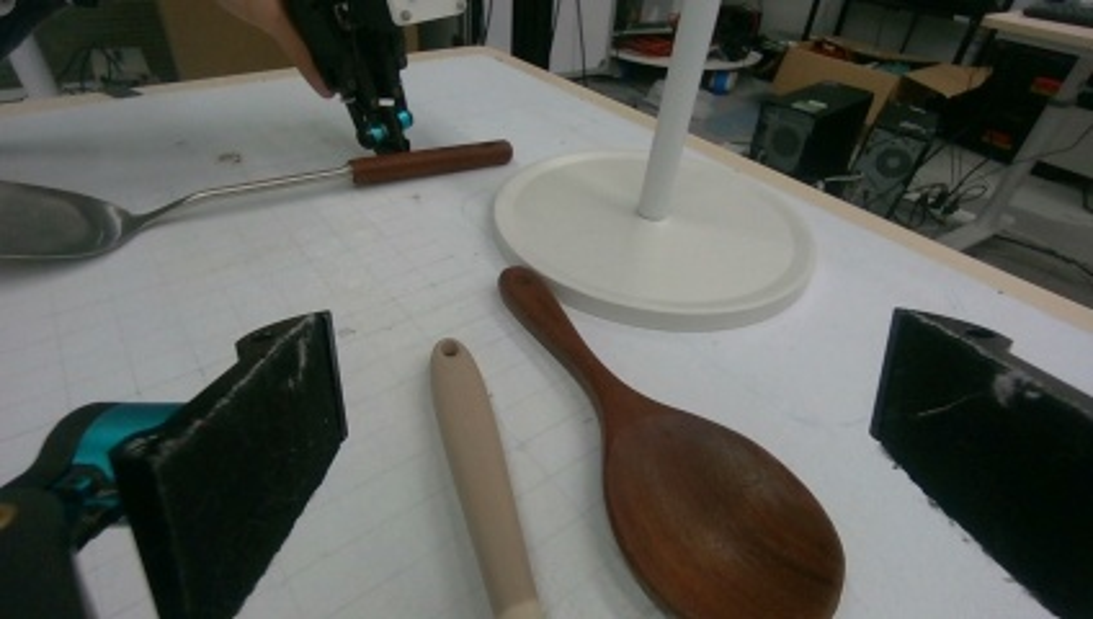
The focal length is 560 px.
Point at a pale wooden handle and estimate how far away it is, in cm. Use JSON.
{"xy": [460, 398], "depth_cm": 22.9}
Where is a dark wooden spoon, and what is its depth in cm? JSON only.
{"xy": [725, 537], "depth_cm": 18.8}
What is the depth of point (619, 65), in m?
2.760
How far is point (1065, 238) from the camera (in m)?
1.755
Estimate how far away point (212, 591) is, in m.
0.060
